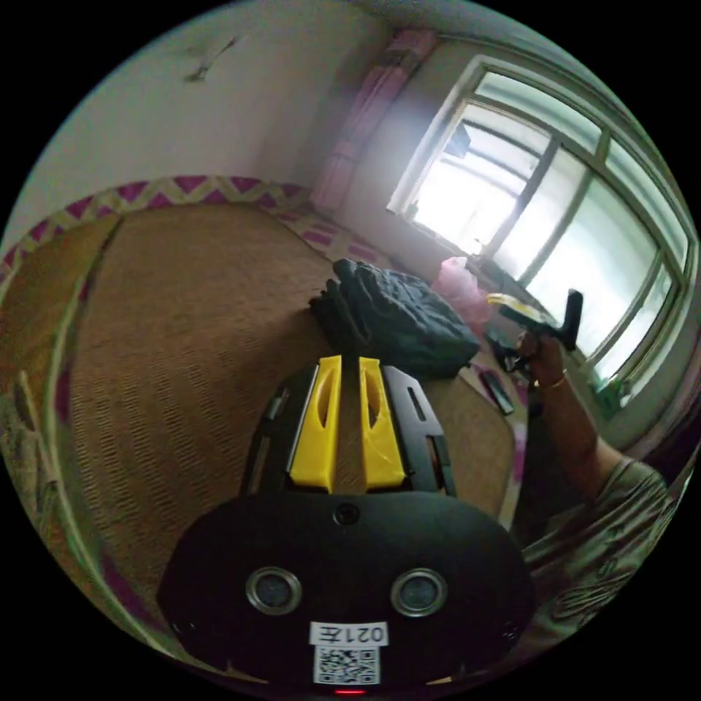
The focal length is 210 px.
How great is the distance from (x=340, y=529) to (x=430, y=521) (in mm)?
24

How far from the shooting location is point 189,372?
1.131 ft

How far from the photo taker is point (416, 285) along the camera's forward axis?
657 mm

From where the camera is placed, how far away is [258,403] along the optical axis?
14.80 inches

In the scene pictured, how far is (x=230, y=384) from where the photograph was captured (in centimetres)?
37.4

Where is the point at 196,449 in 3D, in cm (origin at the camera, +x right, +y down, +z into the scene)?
(-26.8, 15.6, 26.6)

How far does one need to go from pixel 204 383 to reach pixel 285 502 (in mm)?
411

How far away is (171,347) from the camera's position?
1.163 ft

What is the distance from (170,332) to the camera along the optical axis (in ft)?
1.23

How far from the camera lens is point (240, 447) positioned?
305 millimetres

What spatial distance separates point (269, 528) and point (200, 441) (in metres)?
0.35

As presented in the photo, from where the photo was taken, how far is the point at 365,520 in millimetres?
45

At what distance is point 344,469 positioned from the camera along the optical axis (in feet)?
1.12

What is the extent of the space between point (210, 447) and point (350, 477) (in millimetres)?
251

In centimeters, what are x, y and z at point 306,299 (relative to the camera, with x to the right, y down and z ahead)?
(-16.6, -19.8, 67.9)

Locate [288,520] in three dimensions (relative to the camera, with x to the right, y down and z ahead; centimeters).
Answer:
(-1.8, 4.4, 4.4)
